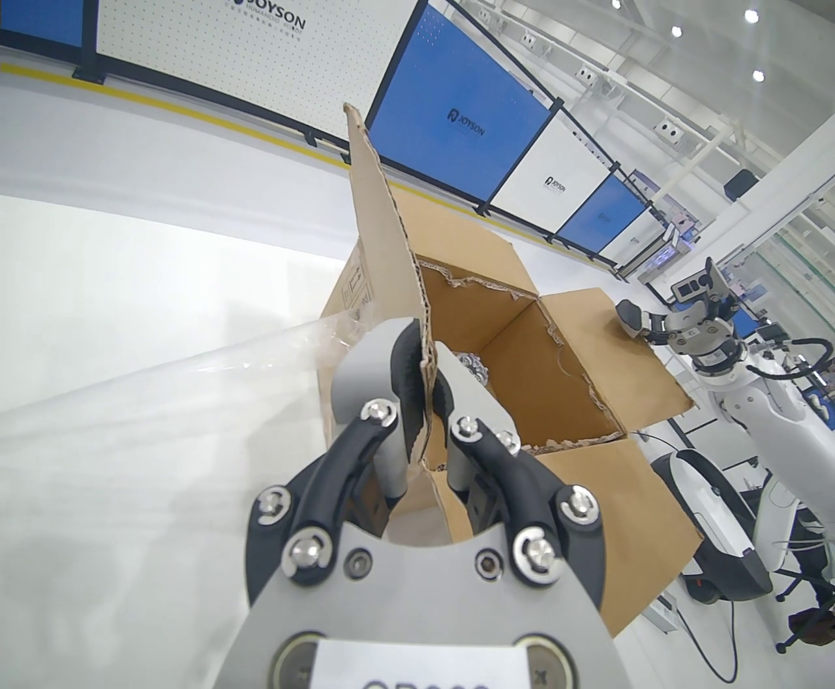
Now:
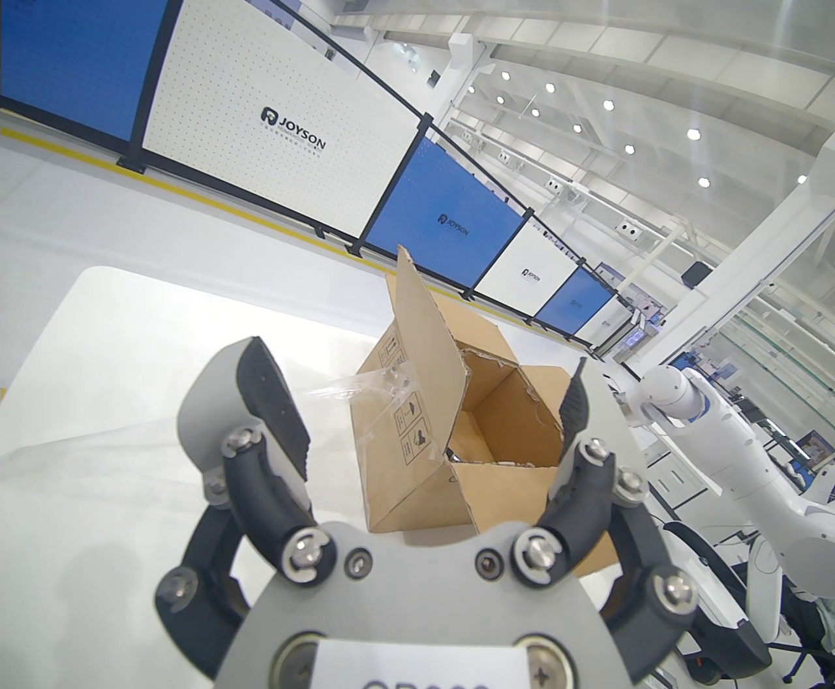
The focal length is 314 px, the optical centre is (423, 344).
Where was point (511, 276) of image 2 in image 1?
[533, 186]
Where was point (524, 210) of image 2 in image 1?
[552, 101]
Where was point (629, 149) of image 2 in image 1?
[675, 31]
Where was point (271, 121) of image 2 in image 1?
[238, 0]
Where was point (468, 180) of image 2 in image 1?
[486, 65]
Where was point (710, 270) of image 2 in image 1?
[755, 180]
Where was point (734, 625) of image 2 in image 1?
[740, 553]
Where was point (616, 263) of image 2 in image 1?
[652, 170]
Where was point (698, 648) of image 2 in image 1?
[699, 571]
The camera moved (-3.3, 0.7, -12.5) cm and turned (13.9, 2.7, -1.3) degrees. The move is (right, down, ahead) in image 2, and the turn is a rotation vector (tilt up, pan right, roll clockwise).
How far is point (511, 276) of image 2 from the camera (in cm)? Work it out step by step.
In image 1: (533, 186)
Lens distortion: small
With the camera's turn undone = (533, 186) rotated by (-13.9, -2.7, 1.3) degrees = (511, 276)
Shift in x = 511 − 511 = 0 px, too small to triangulate
Depth ≈ 347.6 cm
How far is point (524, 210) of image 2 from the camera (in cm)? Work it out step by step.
In image 1: (552, 101)
Lens distortion: too large to triangulate
Depth ≈ 292.3 cm
